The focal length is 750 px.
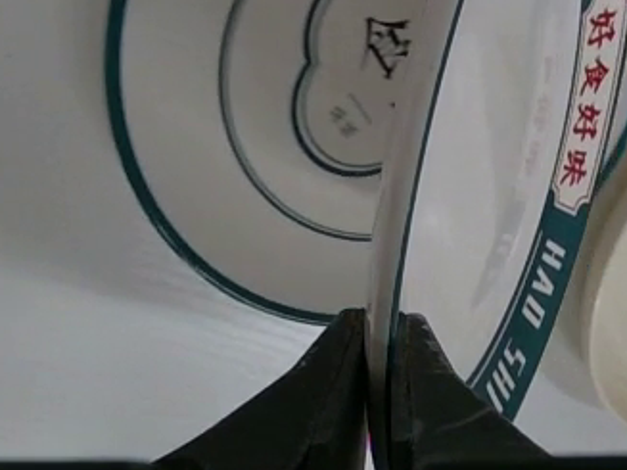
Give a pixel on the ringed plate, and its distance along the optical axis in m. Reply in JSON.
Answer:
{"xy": [250, 64], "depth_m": 0.221}

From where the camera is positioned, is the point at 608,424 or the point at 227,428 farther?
the point at 608,424

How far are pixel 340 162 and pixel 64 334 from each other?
0.103m

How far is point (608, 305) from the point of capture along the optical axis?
313 mm

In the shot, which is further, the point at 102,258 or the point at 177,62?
the point at 102,258

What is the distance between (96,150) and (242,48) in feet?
0.165

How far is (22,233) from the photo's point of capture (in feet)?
0.743

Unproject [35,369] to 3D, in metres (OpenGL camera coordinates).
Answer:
(-0.087, -0.043, -0.250)

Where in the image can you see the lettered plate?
[526, 139]

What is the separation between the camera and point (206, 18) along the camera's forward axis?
0.695 feet

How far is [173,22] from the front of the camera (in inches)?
8.25

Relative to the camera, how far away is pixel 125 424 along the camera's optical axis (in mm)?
271

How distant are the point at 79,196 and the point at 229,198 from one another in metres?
0.043

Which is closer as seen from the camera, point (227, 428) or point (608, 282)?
point (227, 428)

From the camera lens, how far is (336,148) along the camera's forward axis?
24.2 centimetres

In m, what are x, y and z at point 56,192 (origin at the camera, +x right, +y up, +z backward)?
(-0.072, 0.012, -0.224)

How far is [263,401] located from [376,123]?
0.520 ft

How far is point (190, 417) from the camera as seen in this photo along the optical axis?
10.98 inches

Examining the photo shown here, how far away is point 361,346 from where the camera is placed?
0.397 ft
